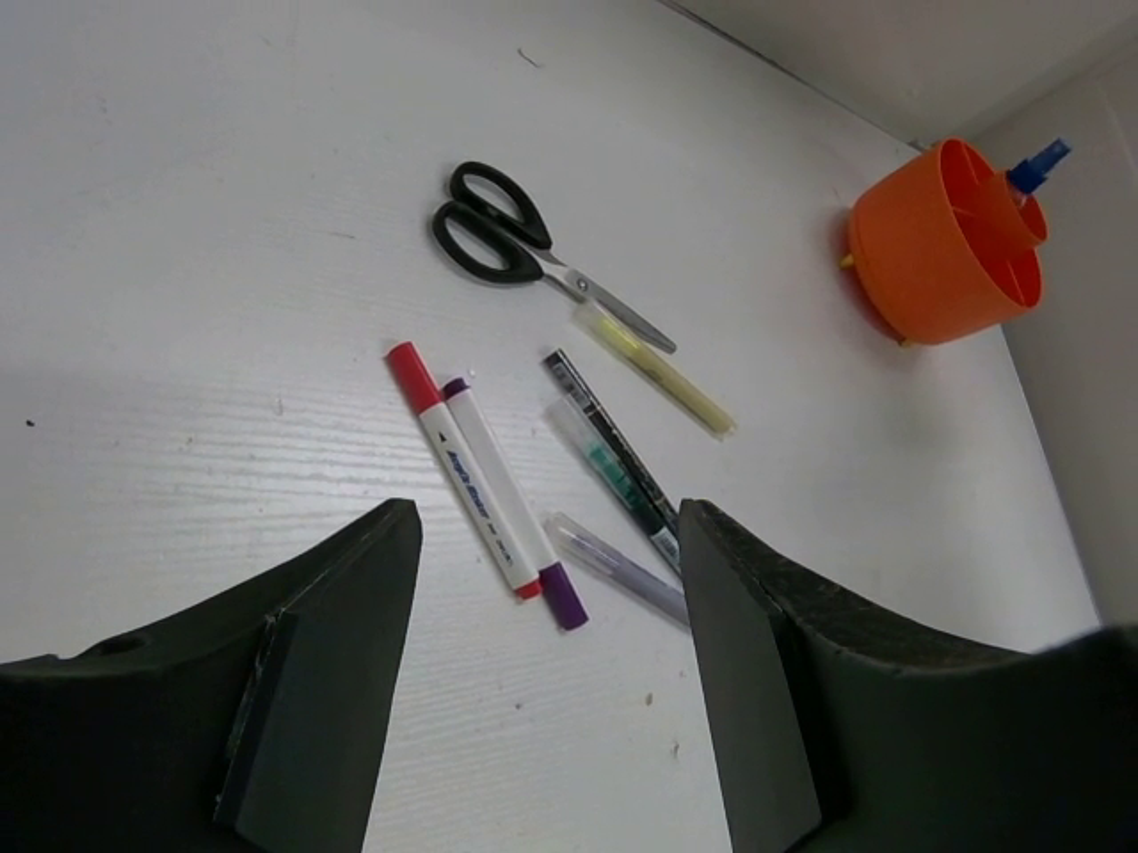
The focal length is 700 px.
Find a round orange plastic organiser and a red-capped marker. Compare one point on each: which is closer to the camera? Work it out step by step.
Round orange plastic organiser: pixel (943, 258), depth ≈ 49.9 cm
Red-capped marker: pixel (404, 363), depth ≈ 29.6 cm
Comparison: 29.6 < 49.9
Closer to the camera: red-capped marker
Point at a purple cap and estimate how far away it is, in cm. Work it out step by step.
Position in the image: (562, 599)
Edges: (546, 567), (577, 629)
Apparent size = √((577 - 546)² + (629 - 567)²) = 69 px
Physical size ≈ 3.0 cm
Distance from the camera = focal length · physical size / apparent size = 700 · 3.0 / 69 = 30.4 cm
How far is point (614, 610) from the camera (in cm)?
32.6
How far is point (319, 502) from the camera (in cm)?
26.2
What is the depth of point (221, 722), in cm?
6.7
